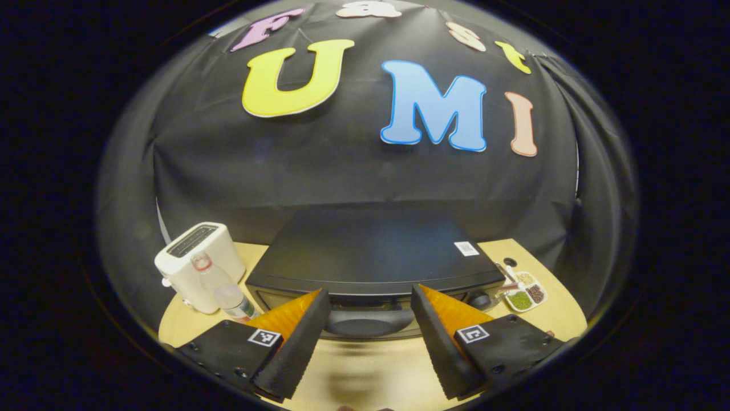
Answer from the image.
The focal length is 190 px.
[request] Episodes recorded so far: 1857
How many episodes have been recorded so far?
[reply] So far, 1857 episodes have been recorded.
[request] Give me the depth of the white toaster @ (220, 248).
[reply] Roughly 33.3 cm from the viewpoint.
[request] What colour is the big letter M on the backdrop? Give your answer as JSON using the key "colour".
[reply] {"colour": "blue"}
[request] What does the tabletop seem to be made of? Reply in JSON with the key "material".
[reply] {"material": "wood"}
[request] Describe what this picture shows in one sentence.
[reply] A fisheye view shows a two-fingered gripper in front of a black oven-like appliance on a table, with a white toaster to the left, a divided dish to the right and colourful letters on a dark backdrop behind.
